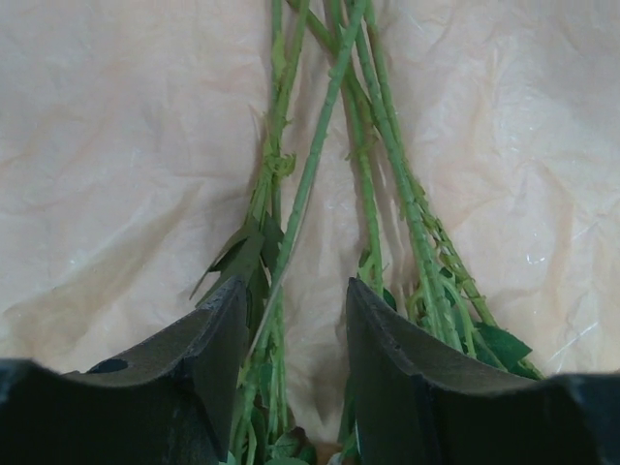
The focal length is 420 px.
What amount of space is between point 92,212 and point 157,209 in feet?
0.10

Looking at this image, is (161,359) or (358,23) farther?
(358,23)

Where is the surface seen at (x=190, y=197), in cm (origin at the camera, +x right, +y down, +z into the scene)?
(-5.7, -1.7, 19.8)

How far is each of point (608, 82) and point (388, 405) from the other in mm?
224

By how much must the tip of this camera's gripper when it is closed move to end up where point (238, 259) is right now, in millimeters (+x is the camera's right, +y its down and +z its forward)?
(-27, -7, 39)

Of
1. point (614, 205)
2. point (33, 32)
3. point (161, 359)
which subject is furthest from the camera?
point (614, 205)

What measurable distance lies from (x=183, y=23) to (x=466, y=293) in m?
0.19

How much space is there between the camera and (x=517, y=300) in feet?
0.79

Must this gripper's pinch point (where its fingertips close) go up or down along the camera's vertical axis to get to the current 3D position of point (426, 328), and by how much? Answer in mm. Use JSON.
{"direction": "down", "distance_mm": 30}

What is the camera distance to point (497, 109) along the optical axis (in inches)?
8.38

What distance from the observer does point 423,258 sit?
0.671 feet

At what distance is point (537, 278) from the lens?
0.24m

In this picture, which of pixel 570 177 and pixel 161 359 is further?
pixel 570 177

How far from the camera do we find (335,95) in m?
0.20

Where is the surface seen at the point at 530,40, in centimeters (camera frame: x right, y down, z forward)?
(10.9, -9.6, 21.0)

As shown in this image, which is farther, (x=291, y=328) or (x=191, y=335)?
(x=291, y=328)

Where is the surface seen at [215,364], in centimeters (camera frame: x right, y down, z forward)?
(-2.0, 2.7, 8.6)

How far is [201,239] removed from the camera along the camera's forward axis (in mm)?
209

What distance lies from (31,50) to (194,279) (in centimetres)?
13.2

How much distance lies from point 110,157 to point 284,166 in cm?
8.0

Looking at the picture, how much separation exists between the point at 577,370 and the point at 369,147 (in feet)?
0.61

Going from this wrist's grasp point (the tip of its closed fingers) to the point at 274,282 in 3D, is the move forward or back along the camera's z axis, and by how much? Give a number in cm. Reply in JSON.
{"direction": "forward", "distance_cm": 4.5}

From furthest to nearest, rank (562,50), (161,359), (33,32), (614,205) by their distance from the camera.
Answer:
(614,205)
(562,50)
(33,32)
(161,359)

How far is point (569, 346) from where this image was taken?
0.817ft

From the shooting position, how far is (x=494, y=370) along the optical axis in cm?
7.4

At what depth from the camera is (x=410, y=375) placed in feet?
0.22

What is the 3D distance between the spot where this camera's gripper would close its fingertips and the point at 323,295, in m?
0.08
